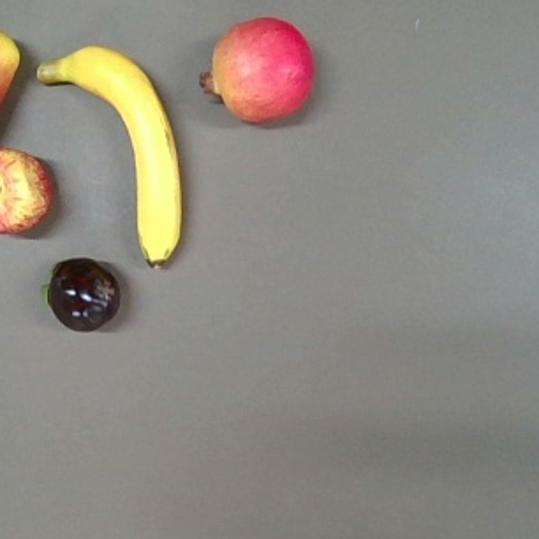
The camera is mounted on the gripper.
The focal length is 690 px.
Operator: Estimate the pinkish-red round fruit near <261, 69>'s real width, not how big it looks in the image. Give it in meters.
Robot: 0.078
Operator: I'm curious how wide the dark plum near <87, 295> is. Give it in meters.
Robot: 0.061
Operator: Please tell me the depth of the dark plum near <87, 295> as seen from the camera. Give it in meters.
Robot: 0.556
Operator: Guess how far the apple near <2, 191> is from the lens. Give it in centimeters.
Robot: 53.1
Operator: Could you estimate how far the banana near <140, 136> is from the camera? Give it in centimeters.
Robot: 54.3
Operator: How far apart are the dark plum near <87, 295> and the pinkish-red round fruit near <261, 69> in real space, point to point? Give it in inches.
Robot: 8.6
